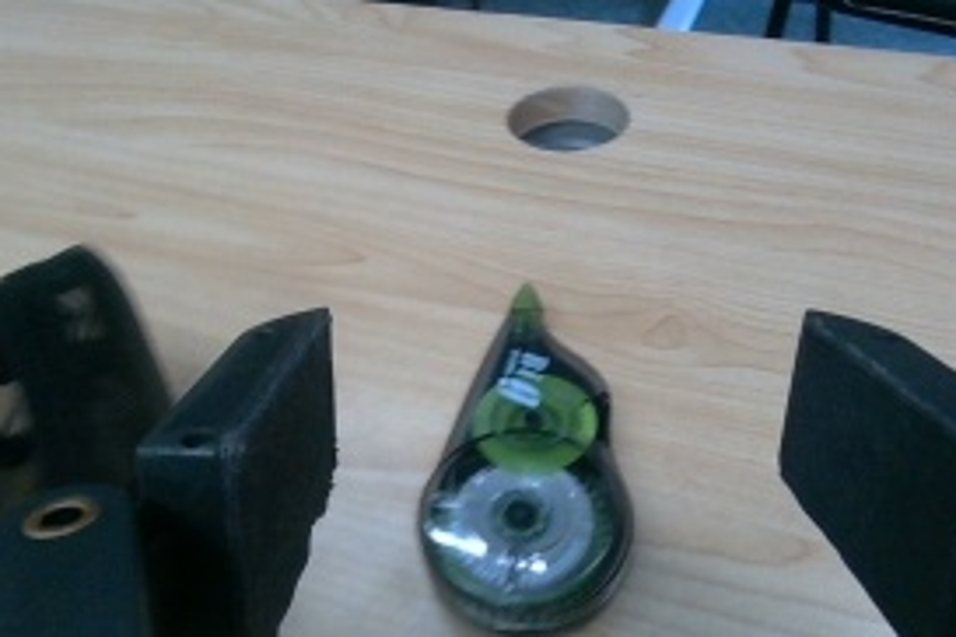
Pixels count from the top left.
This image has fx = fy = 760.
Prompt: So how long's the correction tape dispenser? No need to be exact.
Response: Somewhere around 7 centimetres.

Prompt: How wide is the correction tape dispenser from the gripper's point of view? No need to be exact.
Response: 5 centimetres, roughly.

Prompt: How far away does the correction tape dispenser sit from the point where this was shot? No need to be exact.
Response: Around 17 centimetres.

